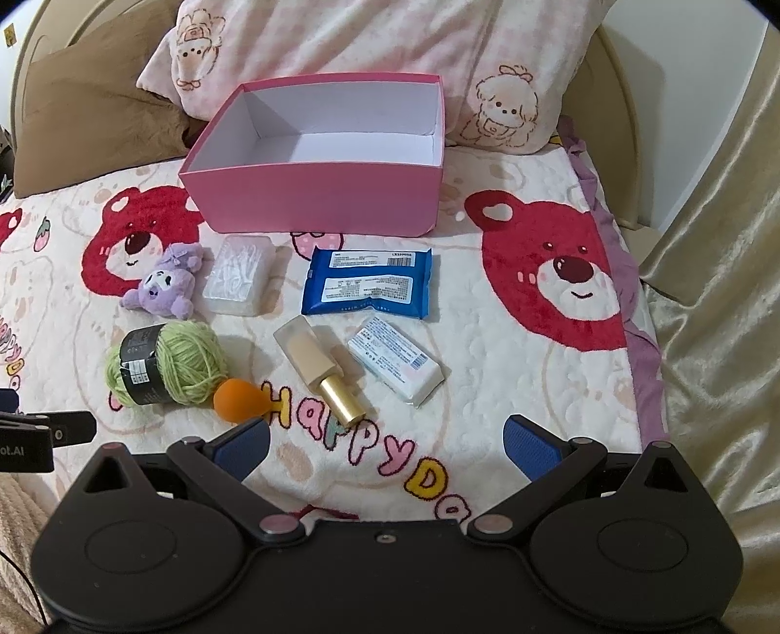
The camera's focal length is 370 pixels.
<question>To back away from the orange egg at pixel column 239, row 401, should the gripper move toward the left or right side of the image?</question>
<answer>right</answer>
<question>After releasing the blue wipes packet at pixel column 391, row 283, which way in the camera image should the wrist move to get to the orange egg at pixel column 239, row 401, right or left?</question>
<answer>left</answer>
